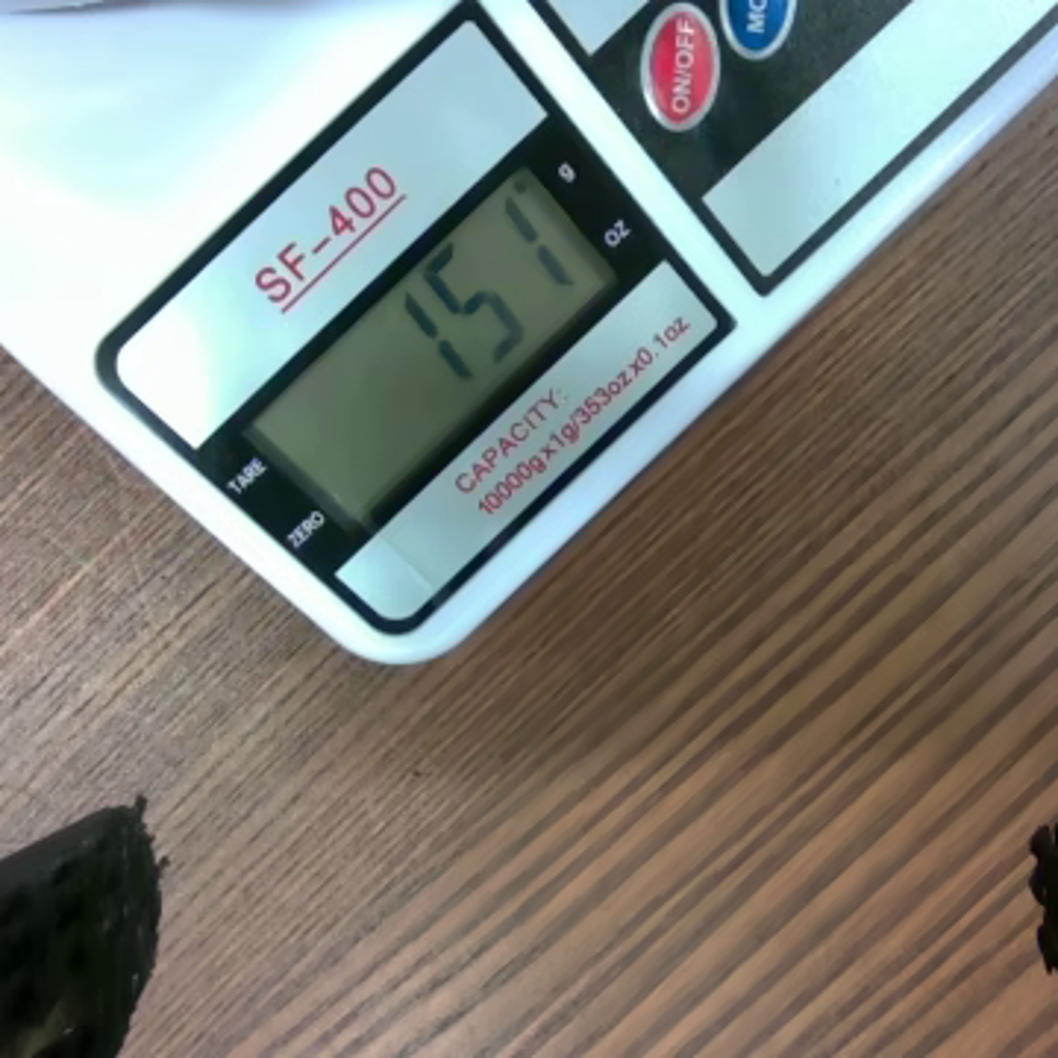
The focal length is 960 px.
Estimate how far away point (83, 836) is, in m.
0.084
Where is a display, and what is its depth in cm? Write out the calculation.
Position in the image: (459, 324)
Edges: (302, 479), (569, 218)
Span in pixels = sqrt((569 - 302)^2 + (479 - 218)^2) = 373 px
Physical span: about 5.1 cm
Depth = focal length * physical span / span in pixels = 960 * 5.1 / 373 = 13.1 cm
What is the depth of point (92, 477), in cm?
14.5
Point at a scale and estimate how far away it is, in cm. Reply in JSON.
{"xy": [389, 248], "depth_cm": 12.5}
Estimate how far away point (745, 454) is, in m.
0.159
